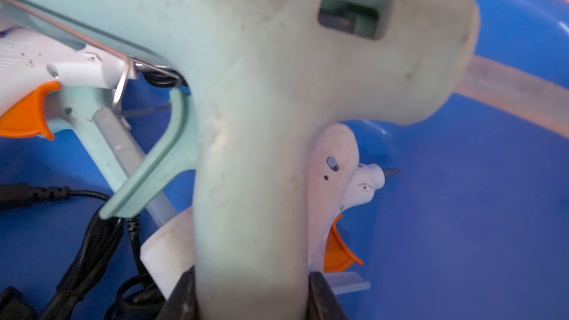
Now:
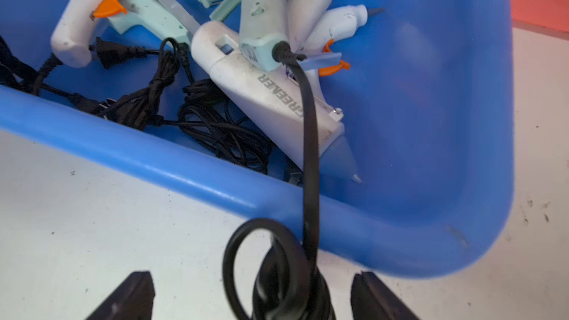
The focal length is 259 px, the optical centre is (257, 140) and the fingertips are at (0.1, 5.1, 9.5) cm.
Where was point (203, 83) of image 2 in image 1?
[152, 287]
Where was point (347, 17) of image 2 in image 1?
[362, 188]
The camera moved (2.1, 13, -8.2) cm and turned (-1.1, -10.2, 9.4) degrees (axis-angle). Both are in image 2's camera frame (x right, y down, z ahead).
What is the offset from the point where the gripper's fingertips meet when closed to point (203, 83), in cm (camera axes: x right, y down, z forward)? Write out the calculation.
Match in image 1: (152, 287)
Lens distortion: small
Without the rotation = (152, 287) rotated by (1.1, 10.2, -9.4) degrees = (226, 285)
Disparity in y = 285 - 83 = 202 px
Pixels from centre = 285 - 140 = 145 px
Depth = (focal length * move down - pixels from centre * move ahead) / disparity = (259 * 13 - 145 * (-8.2)) / 202 = (3367 - (-1189)) / 202 = 4556 / 202 = 22.6 cm
Right of the camera ~ -4.7 cm
Down from the camera ~ -4.6 cm
From the fingertips = (right, down, depth) - fingertips = (-4.7, -4.6, 22.6) - (0.1, 5.1, 9.5) = (-4.8, -9.7, 13.1) cm
Between the fingers? no
